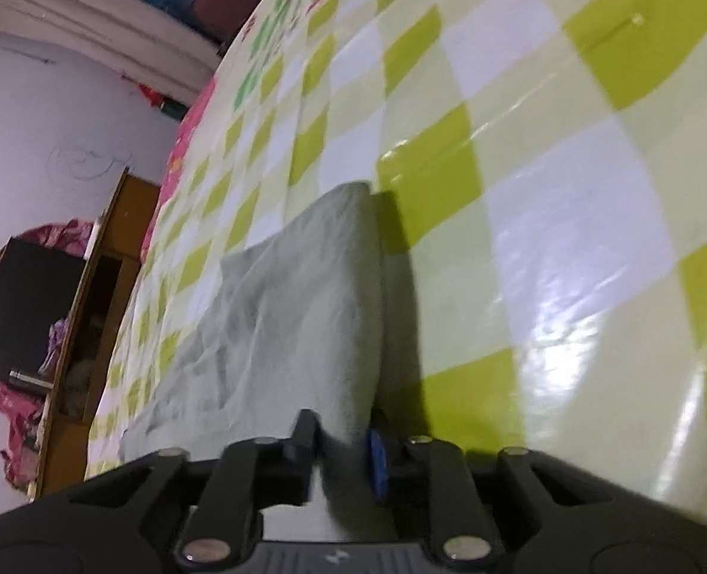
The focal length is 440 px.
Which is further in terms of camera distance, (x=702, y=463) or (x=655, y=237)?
(x=655, y=237)

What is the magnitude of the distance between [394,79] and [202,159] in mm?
524

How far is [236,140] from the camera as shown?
1.759ft

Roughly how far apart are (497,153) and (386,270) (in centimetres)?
6.1

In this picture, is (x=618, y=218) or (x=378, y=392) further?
(x=378, y=392)

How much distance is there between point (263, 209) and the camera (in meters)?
0.339

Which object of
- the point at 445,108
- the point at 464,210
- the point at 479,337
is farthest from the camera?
the point at 445,108

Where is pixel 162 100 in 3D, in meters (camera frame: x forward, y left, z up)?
(2.283, 1.111, 1.120)

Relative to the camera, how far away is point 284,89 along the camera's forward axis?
1.402 feet

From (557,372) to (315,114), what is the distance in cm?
27.7

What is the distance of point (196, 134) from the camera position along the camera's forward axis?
36.61 inches

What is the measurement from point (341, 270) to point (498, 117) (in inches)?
3.31

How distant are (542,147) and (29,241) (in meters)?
2.130

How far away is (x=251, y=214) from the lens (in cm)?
36.2

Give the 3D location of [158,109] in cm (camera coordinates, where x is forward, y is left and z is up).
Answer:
(234.6, 116.3, 108.9)

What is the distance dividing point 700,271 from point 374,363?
0.333 ft

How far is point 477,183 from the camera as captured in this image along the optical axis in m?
0.152

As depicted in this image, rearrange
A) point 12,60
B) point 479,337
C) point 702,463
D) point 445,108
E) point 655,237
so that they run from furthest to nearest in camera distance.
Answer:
point 12,60 → point 445,108 → point 479,337 → point 655,237 → point 702,463

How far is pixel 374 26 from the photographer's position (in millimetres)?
294

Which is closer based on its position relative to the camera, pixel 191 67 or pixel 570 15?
pixel 570 15

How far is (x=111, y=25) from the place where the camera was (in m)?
1.849

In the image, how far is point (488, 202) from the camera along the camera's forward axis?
145mm

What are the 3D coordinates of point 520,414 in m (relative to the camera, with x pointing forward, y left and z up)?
(0.107, -0.044, -0.033)
